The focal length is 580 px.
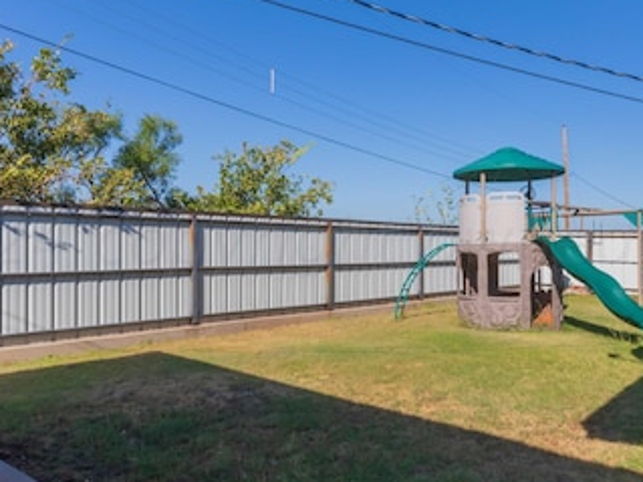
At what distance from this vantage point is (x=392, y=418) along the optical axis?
16.3 ft

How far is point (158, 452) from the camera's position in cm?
426

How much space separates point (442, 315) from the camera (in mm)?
13297

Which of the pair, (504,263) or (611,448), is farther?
(504,263)

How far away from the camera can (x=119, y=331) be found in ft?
31.4

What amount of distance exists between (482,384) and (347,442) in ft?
8.09

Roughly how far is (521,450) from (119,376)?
484cm

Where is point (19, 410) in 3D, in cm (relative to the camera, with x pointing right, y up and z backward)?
(-272, -155, -551)

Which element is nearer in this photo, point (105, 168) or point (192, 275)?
point (192, 275)

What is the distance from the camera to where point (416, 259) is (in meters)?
15.0

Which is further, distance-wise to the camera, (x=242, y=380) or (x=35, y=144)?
(x=35, y=144)

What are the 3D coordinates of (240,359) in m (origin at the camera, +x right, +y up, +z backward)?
(-1.07, -1.64, -8.09)

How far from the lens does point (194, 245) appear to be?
34.6 ft

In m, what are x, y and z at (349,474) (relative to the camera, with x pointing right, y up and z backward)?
(0.19, -1.48, -3.66)

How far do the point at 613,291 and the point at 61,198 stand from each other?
12.9m

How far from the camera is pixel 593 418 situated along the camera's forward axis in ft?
15.8

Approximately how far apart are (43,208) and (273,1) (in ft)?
14.6

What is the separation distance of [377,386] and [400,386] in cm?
24

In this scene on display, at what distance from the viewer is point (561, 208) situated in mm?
13696

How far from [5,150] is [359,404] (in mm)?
11799

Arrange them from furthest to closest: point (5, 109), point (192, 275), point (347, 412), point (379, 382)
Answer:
point (5, 109)
point (192, 275)
point (379, 382)
point (347, 412)

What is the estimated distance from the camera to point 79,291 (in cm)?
912

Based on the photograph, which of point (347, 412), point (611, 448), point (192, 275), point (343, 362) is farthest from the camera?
point (192, 275)
